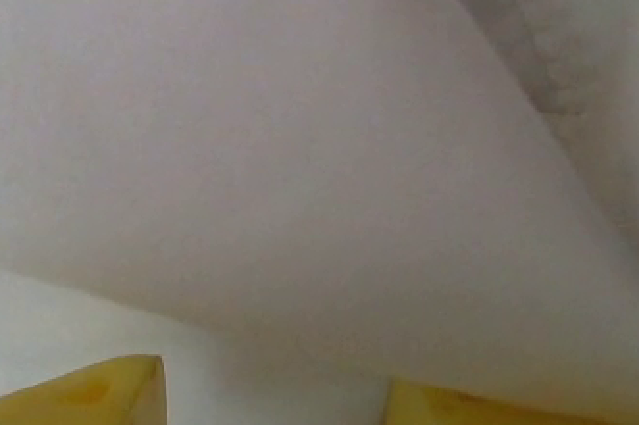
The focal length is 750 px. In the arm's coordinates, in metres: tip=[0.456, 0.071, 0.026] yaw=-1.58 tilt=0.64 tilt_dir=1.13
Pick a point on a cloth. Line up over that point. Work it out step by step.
Cloth: at (137, 35)
Where the gripper would land: (305, 368)
Offset right in the image ≈ -0.023 m
Offset up in the image ≈ 0.043 m
Image right, in the arm's axes = (cos(yaw), sin(yaw)) = (cos(-1.58), sin(-1.58)) = (-0.009, -1.000)
Image up, in the arm's axes = (-sin(yaw), cos(yaw)) = (1.000, -0.009)
Move = offset right × image right + offset up × image up = -0.023 × (-0.009, -1.000) + 0.043 × (1.000, -0.009) = (0.043, 0.023) m
Target = tip + move = (0.456, 0.071) + (0.043, 0.023) = (0.499, 0.094) m
Distance to move = √(0.043² + 0.023²) = 0.049 m
Lined up to begin with (within 0.02 m)? 0.049 ≥ 0.02, so no
